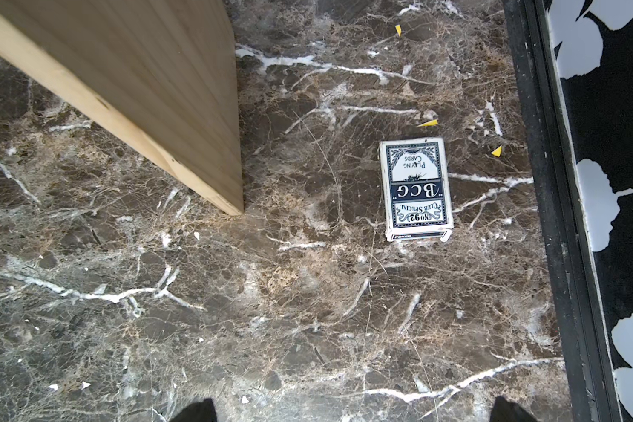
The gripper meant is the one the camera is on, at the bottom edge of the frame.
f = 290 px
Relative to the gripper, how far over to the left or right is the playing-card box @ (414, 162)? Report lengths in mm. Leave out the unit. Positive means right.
63

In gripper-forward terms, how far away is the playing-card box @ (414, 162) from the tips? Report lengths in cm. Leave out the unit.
23.4

